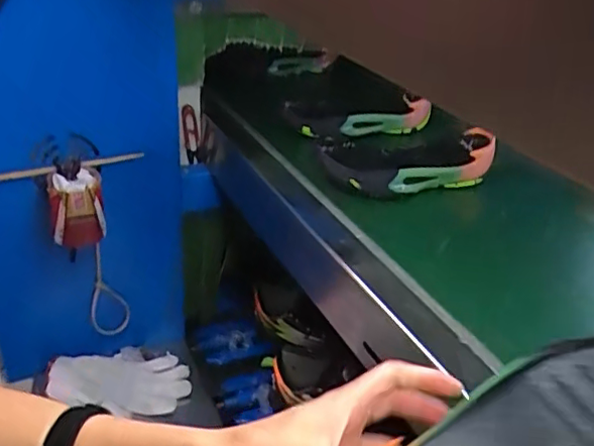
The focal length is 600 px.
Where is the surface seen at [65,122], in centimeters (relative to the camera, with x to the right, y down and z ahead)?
(-30.1, -13.0, 78.2)

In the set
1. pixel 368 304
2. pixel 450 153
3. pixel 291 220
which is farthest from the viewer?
pixel 450 153

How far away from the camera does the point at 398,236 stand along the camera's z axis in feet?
2.266

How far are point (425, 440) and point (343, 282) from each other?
21.1 centimetres

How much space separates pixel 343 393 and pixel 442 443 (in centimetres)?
7.1

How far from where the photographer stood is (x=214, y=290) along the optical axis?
1087 mm

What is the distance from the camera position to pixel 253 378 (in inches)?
36.83

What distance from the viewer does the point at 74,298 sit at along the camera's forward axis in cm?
88.8

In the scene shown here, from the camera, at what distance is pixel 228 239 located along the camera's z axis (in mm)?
1051

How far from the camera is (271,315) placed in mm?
1049

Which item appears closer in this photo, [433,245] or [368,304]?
[368,304]

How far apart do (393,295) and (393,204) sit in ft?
0.582

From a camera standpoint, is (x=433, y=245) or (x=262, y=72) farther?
(x=262, y=72)

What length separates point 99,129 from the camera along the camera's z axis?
2.598ft

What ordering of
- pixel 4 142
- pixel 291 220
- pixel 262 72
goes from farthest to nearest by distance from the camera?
pixel 262 72, pixel 4 142, pixel 291 220

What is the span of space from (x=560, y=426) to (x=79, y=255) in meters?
0.675

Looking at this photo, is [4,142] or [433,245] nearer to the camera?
[433,245]

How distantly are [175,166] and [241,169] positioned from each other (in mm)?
124

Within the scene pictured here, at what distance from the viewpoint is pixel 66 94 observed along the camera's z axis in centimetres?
77.3

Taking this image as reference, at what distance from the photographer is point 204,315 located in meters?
1.091

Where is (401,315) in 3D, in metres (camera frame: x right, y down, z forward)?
(0.087, 0.076, 0.497)

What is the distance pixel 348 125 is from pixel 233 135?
162 mm

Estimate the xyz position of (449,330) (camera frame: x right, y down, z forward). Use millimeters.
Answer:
(120, 85, 476)
